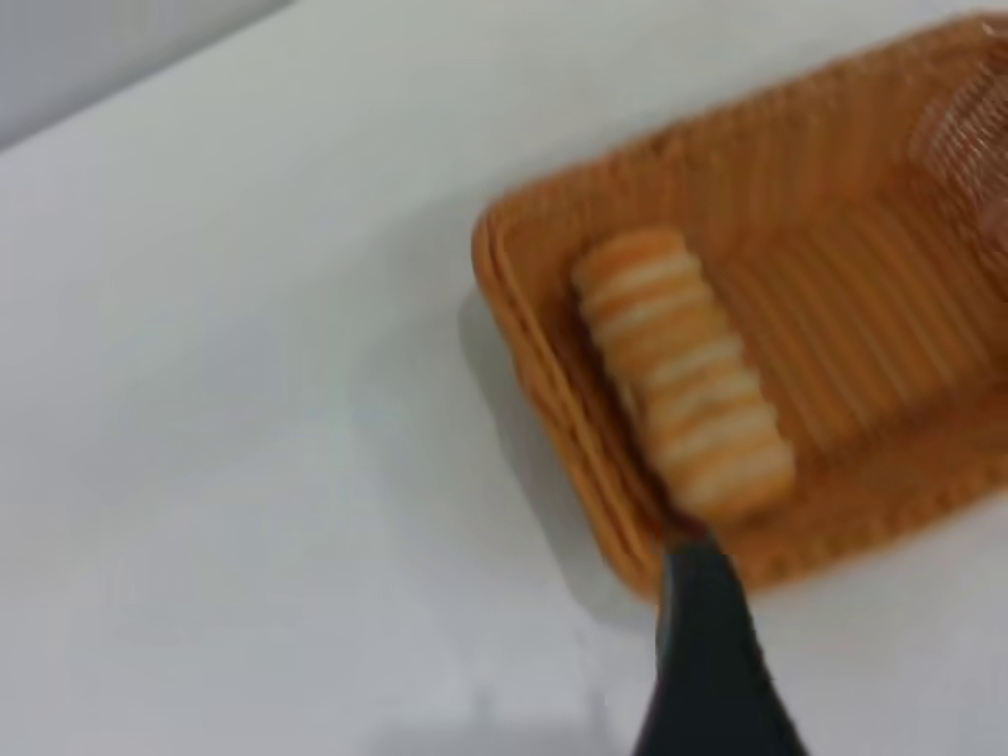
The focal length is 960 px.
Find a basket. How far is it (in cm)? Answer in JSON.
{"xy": [838, 197], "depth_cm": 52.3}
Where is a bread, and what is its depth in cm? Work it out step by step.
Position in the image: (701, 418)
Endpoints: (616, 238), (747, 513)
Span in the image = sqrt((747 - 616)^2 + (513 - 238)^2) = 305 px
Physical span: about 14.0 cm
Distance = focal length * physical span / span in the image = 960 * 14.0 / 305 = 44.1 cm
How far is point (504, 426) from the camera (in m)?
0.48
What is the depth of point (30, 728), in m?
0.43
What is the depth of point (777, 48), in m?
0.56
